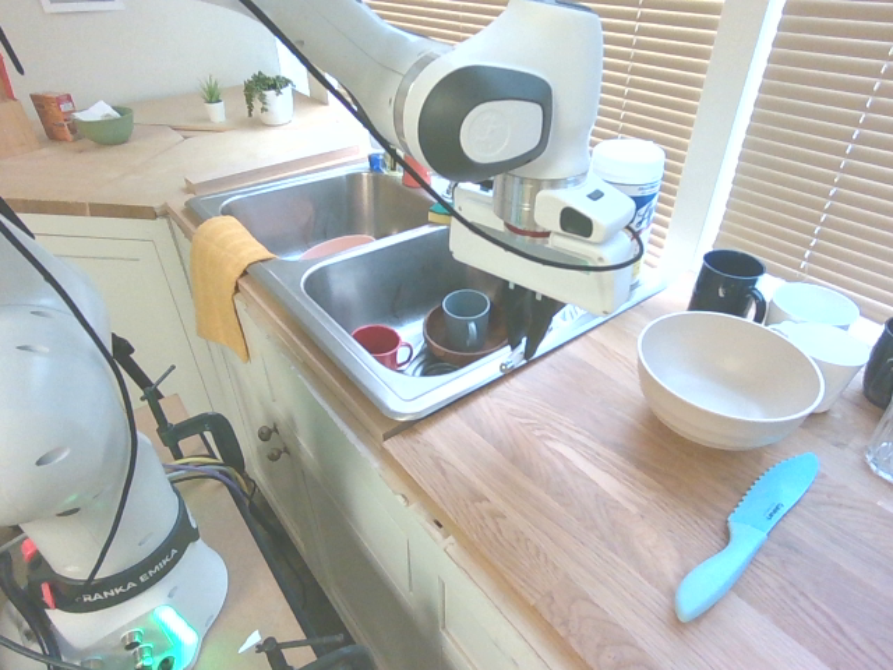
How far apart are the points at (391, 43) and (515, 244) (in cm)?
20.7
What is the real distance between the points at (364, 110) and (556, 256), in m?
0.214
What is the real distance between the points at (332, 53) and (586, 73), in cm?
20.0
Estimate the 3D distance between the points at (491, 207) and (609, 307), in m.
0.149
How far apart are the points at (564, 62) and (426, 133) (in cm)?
11.8
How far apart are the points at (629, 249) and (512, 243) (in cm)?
11.4
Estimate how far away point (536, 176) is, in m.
0.459
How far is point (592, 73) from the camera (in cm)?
42.0
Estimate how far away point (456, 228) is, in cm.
57.8
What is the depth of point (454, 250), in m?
0.595
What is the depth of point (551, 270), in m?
0.520
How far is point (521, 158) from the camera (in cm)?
41.7
